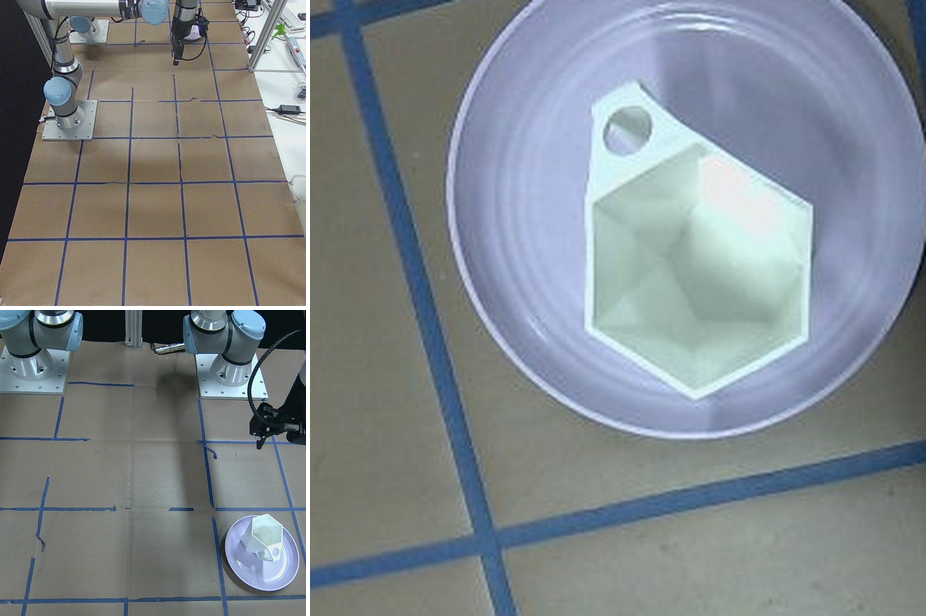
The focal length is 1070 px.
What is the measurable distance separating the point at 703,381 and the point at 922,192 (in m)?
0.117

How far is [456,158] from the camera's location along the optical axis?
461mm

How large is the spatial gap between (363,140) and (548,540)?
7.71 inches

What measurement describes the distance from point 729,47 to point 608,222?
0.091m

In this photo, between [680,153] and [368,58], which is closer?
[680,153]

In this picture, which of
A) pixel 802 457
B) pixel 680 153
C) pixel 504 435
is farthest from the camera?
pixel 504 435

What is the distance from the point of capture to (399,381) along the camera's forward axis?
502 millimetres

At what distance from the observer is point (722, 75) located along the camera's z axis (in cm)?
45.4

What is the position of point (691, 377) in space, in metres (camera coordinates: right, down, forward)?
(0.030, 0.028, 0.435)

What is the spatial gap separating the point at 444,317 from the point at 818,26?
0.677 ft

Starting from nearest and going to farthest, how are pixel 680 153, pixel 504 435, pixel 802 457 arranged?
pixel 680 153 → pixel 802 457 → pixel 504 435

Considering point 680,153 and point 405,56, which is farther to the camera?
point 405,56

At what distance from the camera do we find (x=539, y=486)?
1.611 feet

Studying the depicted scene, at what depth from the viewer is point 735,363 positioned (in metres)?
0.434

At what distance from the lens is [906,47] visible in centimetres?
44.0

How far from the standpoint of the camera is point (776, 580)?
469mm

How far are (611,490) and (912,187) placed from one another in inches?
7.44

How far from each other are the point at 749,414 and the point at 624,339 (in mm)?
62

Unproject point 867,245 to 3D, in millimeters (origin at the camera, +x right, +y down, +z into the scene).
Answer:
(103, -26, 439)

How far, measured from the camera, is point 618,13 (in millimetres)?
458

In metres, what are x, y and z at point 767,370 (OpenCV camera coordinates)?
(0.064, 0.026, 0.453)

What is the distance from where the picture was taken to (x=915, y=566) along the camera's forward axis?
0.454 m

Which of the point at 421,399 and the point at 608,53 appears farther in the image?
the point at 421,399
